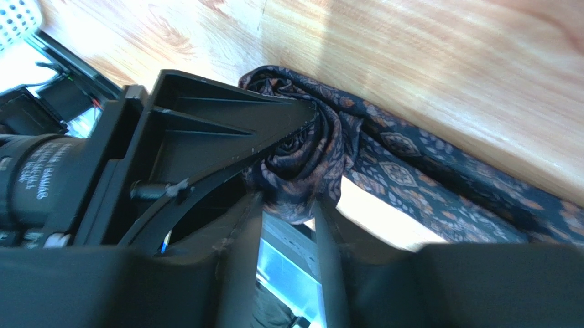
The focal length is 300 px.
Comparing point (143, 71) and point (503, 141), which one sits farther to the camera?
point (143, 71)

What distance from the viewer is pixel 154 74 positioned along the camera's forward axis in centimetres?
28.9

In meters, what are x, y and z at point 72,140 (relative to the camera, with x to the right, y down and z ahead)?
(-0.107, -0.011, 0.144)

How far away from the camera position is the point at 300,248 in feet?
1.191

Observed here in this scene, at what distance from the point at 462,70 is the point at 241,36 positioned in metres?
0.117

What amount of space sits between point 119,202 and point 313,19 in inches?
4.37

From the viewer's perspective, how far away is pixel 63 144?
0.141 m

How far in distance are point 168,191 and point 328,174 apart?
0.261 feet

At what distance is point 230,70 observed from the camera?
0.655ft

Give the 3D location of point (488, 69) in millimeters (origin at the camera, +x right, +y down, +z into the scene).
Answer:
(68, -32, 99)

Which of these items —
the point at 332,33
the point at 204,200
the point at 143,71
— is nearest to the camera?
the point at 332,33

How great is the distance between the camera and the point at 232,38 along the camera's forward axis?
17.4cm

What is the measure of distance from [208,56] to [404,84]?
13.8 centimetres

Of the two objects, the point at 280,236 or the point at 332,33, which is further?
the point at 280,236

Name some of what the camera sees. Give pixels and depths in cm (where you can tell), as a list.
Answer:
- tie (424, 184)
- coil (301, 157): 15.4 cm

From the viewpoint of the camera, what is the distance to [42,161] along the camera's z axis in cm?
13.4

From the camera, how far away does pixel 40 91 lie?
452 mm

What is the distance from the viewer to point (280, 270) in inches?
20.71
